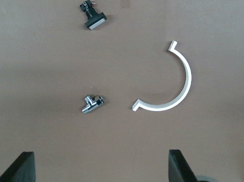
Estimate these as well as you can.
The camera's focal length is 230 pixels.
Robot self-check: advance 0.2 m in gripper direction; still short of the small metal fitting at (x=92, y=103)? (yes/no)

Yes.

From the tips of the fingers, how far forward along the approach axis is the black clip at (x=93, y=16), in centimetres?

37.1 cm.

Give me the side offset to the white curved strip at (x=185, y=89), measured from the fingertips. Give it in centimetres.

Right by 17.2 cm.

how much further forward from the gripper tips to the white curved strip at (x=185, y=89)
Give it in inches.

15.1 in.

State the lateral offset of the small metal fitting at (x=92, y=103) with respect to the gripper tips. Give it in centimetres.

Left by 5.2 cm.

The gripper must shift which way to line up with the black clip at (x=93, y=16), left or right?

Left.

